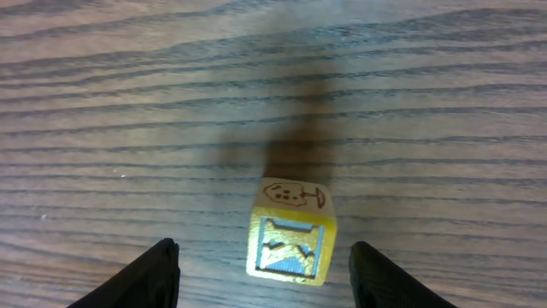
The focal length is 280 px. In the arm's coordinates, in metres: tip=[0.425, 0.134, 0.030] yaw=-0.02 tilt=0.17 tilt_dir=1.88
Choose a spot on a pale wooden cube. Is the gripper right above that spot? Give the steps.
Pale wooden cube: pixel (293, 219)
Where the gripper would land: (271, 244)
Error right in the image ≈ 0.008 m
Error up in the image ≈ 0.010 m
Image right, in the arm's axes = (cos(yaw), sin(yaw)) = (cos(-0.02), sin(-0.02)) = (1.000, -0.020)
Image up, in the arm's axes = (-sin(yaw), cos(yaw)) = (0.020, 1.000)
Move = error right × image right + error up × image up = 0.008 × (1.000, -0.020) + 0.010 × (0.020, 1.000) = (0.008, 0.010) m
New position = tip + move = (0.425, 0.134) + (0.008, 0.010) = (0.433, 0.144) m
Length of the move = √(0.008² + 0.010²) = 0.013 m
Lined up (within 0.02 m)? 0.013 < 0.02, so yes
